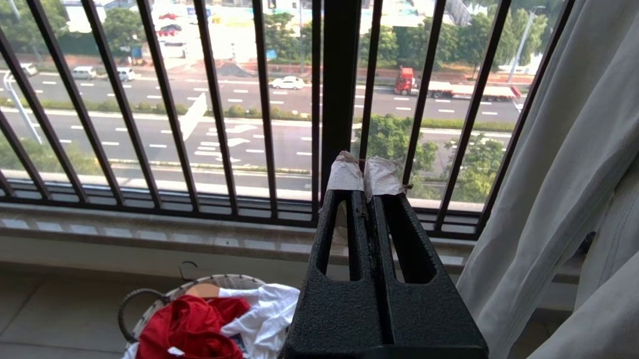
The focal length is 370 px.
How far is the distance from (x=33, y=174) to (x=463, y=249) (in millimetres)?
1394

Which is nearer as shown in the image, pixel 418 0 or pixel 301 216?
pixel 418 0

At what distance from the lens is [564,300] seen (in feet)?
3.989

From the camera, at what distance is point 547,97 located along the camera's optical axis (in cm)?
47.6

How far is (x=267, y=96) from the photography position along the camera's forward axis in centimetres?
96.7

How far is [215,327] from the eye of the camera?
868mm

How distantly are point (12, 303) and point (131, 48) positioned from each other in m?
1.078

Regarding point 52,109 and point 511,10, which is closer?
point 511,10

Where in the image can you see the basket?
(134, 312)

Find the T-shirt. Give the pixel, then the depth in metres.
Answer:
[191, 336], 0.810 metres

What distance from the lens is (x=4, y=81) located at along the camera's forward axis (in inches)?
41.50

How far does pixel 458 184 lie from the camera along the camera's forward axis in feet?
3.670

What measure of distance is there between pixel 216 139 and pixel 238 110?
0.426ft

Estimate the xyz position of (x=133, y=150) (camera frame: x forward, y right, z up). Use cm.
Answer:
(117.3, -57.1, 8.8)

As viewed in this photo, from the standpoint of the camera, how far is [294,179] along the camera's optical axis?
47.22 inches

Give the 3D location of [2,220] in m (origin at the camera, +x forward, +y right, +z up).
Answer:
(1.300, -1.072, -0.139)

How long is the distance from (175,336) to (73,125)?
0.720m

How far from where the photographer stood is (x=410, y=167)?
105.3 cm
